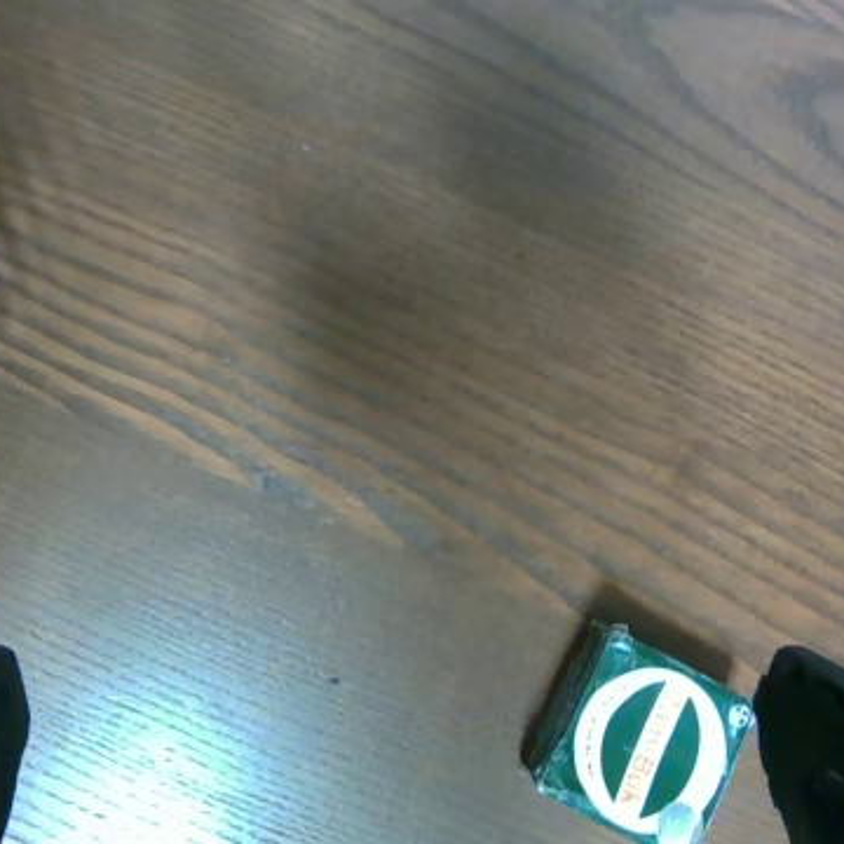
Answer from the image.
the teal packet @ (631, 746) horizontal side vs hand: right
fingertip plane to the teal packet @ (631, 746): 12 cm
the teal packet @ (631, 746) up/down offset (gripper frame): down 15 cm
